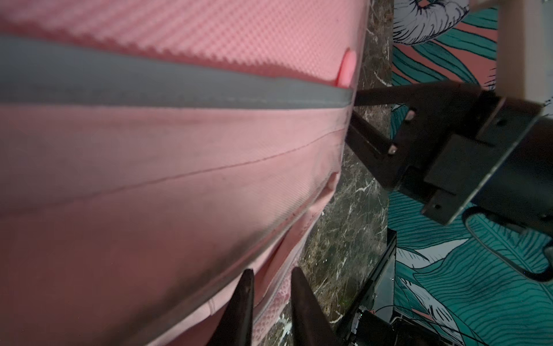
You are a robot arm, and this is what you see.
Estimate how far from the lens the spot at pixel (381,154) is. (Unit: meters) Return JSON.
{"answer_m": 0.133}
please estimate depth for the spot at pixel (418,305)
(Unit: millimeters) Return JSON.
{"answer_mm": 618}
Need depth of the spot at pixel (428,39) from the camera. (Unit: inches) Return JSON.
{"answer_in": 18.3}
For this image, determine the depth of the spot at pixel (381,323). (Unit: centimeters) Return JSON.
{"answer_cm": 37.6}
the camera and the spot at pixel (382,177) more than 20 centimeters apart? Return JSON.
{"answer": false}
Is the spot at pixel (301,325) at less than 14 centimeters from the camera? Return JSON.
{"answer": true}
